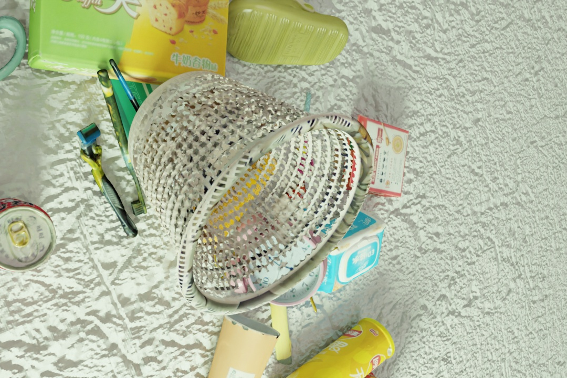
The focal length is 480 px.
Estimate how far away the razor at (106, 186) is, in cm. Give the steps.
Edges: (87, 125), (129, 236)
Physical span across the line of sight ≈ 13.8 cm
Span in pixels = √((129 − 87)² + (236 − 125)²) = 119 px
Depth = focal length × physical span ÷ span in pixels = 480 × 13.8 ÷ 119 = 55.7 cm
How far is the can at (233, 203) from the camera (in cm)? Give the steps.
Edges: (273, 153), (202, 245)
Physical span across the line of sight ≈ 15.2 cm
Span in pixels = √((273 − 202)² + (245 − 153)²) = 116 px
Depth = focal length × physical span ÷ span in pixels = 480 × 15.2 ÷ 116 = 62.9 cm
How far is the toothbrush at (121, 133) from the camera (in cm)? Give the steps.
Edges: (105, 69), (143, 213)
Physical span across the line of sight ≈ 16.5 cm
Span in pixels = √((143 − 105)² + (213 − 69)²) = 149 px
Depth = focal length × physical span ÷ span in pixels = 480 × 16.5 ÷ 149 = 53.2 cm
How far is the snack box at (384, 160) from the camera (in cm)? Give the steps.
Edges: (383, 123), (383, 196)
Physical span across the line of sight ≈ 11.8 cm
Span in pixels = 196 − 123 = 73 px
Depth = focal length × physical span ÷ span in pixels = 480 × 11.8 ÷ 73 = 77.6 cm
